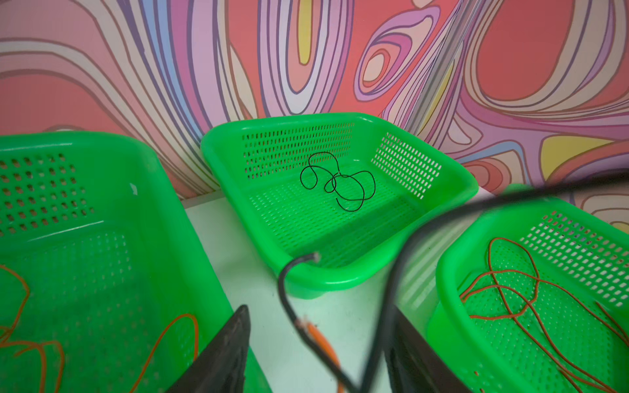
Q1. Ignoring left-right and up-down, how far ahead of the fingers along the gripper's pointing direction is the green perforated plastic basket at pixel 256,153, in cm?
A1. 27.8

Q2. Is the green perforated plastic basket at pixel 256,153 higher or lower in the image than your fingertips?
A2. higher

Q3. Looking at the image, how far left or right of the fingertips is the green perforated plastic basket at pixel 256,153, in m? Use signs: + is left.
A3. 0.091

